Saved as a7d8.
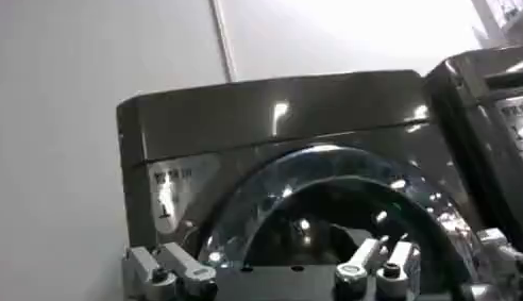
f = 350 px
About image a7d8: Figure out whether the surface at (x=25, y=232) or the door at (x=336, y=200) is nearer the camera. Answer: the door at (x=336, y=200)
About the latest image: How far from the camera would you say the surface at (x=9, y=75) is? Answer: approx. 4.5 feet
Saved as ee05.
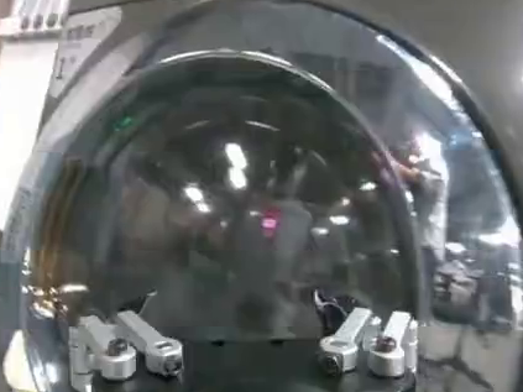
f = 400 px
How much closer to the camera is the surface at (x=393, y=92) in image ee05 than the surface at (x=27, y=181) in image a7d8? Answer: 2.9 feet
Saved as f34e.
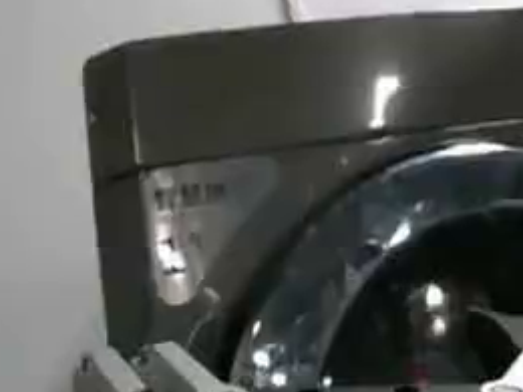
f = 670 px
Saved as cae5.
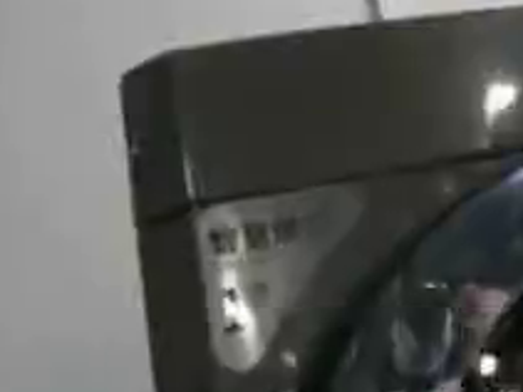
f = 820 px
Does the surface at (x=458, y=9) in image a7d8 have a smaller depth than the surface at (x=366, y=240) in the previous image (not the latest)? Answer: no
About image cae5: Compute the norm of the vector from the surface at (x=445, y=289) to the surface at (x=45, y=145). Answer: approx. 3.5 feet
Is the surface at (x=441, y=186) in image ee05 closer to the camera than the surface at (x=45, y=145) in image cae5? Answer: yes
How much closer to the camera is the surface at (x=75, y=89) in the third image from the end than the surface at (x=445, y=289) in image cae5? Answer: 0.3 feet
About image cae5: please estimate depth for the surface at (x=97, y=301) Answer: approx. 4.6 feet
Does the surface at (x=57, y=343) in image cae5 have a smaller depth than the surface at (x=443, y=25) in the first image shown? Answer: yes
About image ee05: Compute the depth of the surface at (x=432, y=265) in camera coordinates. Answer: approx. 1.1 feet
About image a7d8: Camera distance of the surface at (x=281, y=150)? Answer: approx. 2.1 feet
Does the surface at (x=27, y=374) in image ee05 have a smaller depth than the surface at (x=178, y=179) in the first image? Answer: yes
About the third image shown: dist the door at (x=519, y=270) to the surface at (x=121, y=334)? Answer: approx. 1.2 feet
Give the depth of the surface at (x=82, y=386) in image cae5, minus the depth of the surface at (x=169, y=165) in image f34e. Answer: 2.5 feet
